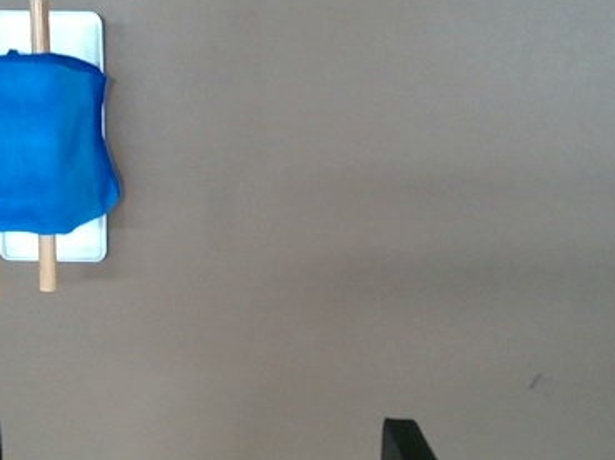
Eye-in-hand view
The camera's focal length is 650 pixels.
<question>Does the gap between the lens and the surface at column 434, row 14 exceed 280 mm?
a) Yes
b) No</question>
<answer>a</answer>
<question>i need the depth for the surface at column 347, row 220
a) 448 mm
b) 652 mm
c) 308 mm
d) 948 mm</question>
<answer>b</answer>
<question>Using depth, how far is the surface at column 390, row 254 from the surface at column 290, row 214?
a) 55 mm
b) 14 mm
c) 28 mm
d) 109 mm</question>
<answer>d</answer>
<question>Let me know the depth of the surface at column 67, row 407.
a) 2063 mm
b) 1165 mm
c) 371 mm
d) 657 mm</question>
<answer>d</answer>
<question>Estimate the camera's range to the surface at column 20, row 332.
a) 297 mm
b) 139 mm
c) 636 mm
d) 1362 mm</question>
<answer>c</answer>
